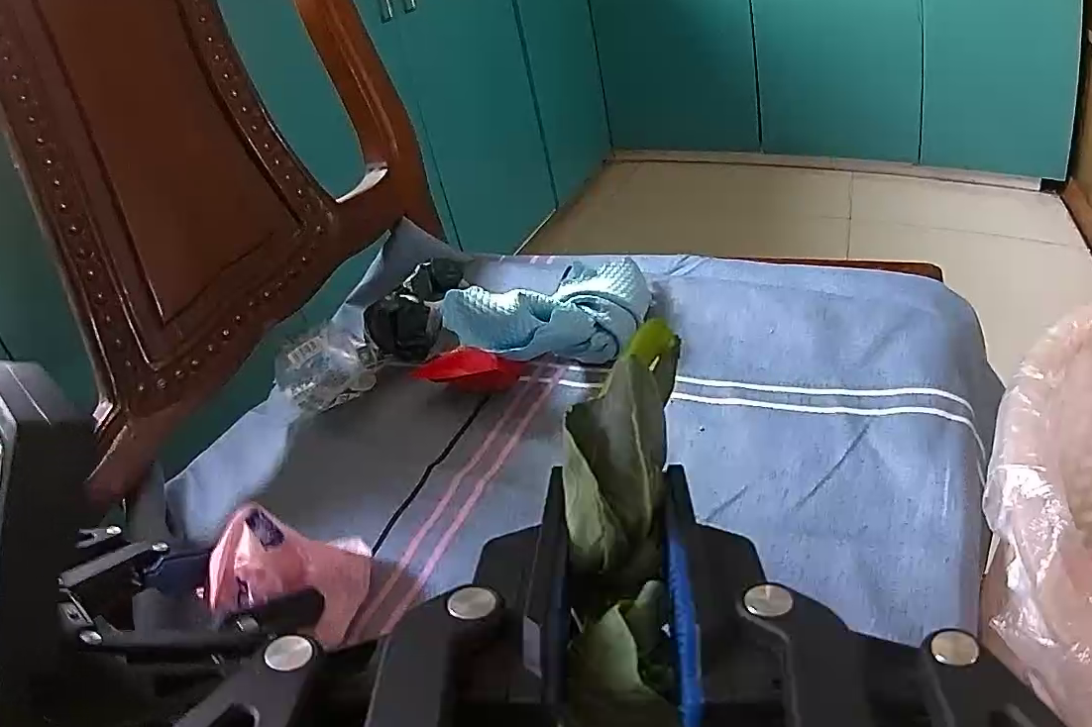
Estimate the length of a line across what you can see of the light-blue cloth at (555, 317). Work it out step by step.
Real size ≈ 11.3 cm
Edges: (451, 330), (648, 306)
Size in the image = sqrt((648 - 451)^2 + (330 - 306)^2) = 198 px
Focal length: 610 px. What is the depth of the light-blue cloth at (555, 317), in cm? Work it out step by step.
Depth = focal length * real size / size in the image = 610 * 11.3 / 198 = 34.8 cm
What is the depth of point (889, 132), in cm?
135.5
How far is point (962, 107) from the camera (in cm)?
124.2
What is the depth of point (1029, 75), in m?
1.122
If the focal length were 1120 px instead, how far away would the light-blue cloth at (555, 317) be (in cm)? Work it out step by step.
Depth = focal length * real size / size in the image = 1120 * 11.3 / 198 = 63.9 cm
